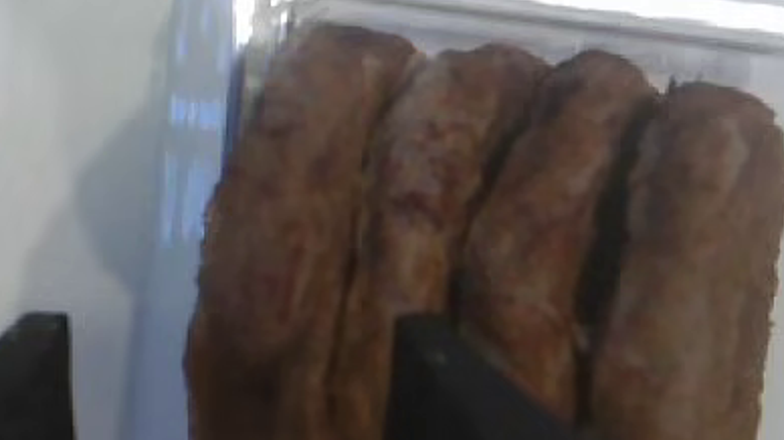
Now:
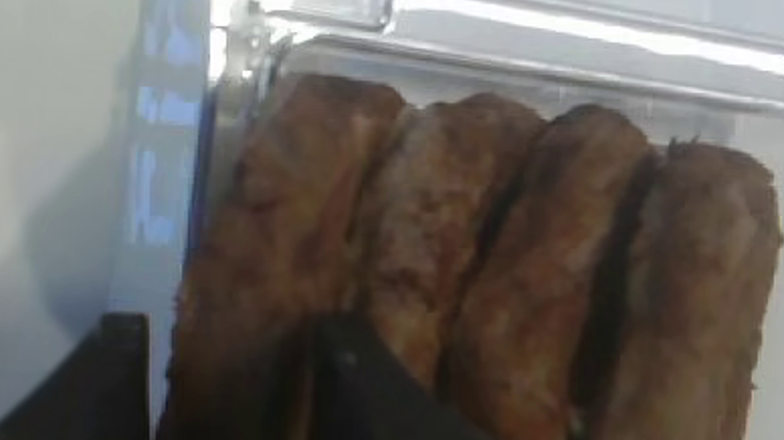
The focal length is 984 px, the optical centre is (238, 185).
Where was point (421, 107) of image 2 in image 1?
[430, 54]
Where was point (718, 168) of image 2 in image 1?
[714, 103]
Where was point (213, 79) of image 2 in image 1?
[240, 41]
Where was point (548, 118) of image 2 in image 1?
[553, 63]
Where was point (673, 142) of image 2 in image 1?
[673, 80]
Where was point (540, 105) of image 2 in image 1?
[546, 54]
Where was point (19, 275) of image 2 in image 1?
[70, 228]
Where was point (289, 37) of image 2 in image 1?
out of view
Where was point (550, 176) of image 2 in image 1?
[553, 112]
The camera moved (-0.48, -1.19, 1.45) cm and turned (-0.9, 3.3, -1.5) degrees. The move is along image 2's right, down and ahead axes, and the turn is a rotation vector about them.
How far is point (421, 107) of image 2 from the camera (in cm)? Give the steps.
Same point in image 1: (430, 54)
Lens distortion: small
Without the rotation = (430, 54) rotated by (0.9, -3.3, 1.5) degrees = (376, 44)
Parallax in y = 44 − 107 = -63 px
Pixels from centre = 44 − 185 = -141 px
Depth = (focal length × move down − pixels from centre × move ahead) / parallax = (984 × (-1.19) − (-141) × 1.45) / (-63) = (-1170.96 − (-204.45)) / (-63) = -966.51 / (-63) = 15.3 cm
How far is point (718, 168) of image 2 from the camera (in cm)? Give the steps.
Same point in image 1: (714, 103)
Lens distortion: small
Without the rotation = (714, 103) rotated by (0.9, -3.3, 1.5) degrees = (649, 101)
Parallax in x = 649 − 718 = -69 px
Pixels from centre = 649 − 238 = 411 px
Depth = (focal length × move right − pixels from centre × move ahead) / parallax = (984 × (-0.48) − 411 × 1.45) / (-69) = (-472.32 − 595.95) / (-69) = -1068.27 / (-69) = 15.5 cm
